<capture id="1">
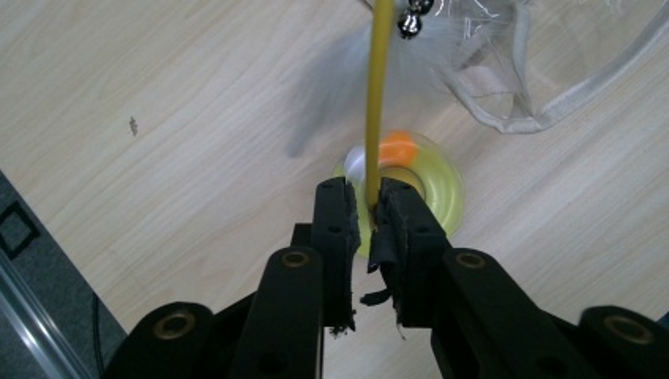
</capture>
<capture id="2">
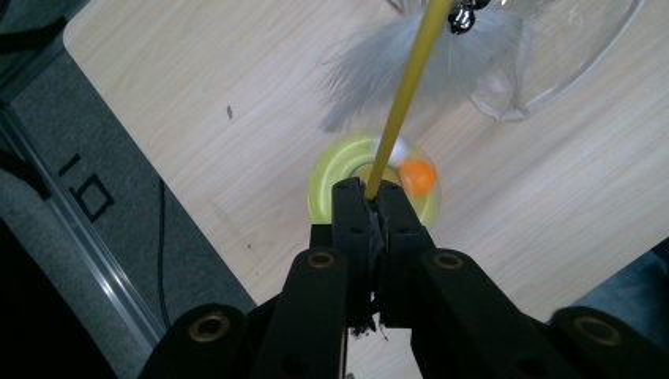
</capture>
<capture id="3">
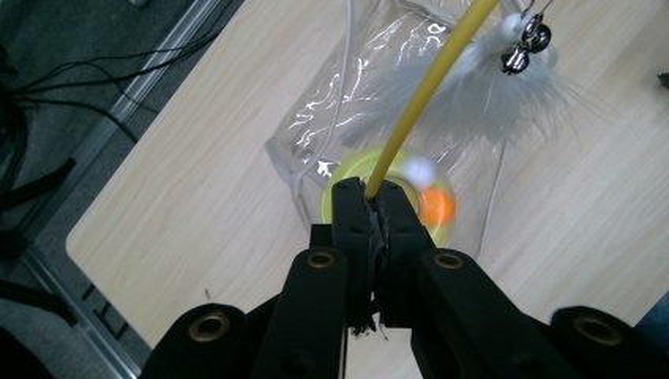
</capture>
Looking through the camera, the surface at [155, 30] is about 122.1 centimetres away.
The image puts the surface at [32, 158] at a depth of 130.1 centimetres.
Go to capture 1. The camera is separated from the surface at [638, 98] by 26.4 centimetres.
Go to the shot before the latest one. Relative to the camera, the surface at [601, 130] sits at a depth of 33.5 centimetres.
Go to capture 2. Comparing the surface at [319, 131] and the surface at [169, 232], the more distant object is the surface at [169, 232].
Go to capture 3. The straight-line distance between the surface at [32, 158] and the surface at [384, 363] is 154.7 centimetres.
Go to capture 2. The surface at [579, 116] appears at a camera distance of 33.8 centimetres.
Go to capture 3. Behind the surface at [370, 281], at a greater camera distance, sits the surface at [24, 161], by 121.7 centimetres.
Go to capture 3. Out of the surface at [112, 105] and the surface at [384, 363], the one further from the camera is the surface at [112, 105].
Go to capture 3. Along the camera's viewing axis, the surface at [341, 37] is 43.2 centimetres out.
